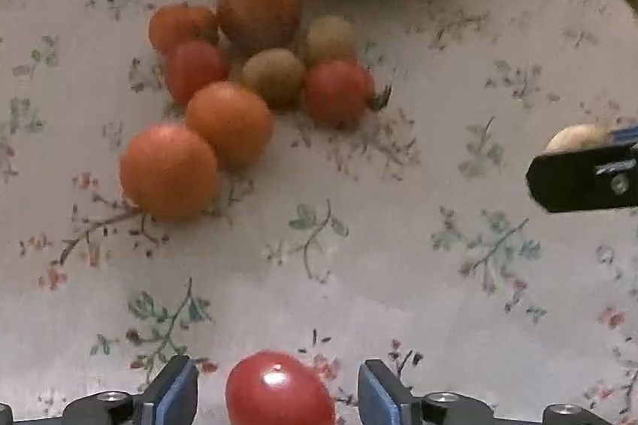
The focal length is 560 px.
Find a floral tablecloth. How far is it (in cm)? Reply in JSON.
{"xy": [509, 334], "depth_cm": 19.4}
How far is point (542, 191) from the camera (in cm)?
16.4
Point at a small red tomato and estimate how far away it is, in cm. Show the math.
Position in the image: (279, 405)
Edge pixels: (225, 408), (335, 408)
Apparent span = 335 − 225 = 110 px
True span ≈ 2.9 cm
Depth = focal length × true span / apparent span = 560 × 2.9 / 110 = 14.8 cm
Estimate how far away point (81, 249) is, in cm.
20.3
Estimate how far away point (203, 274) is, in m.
0.202
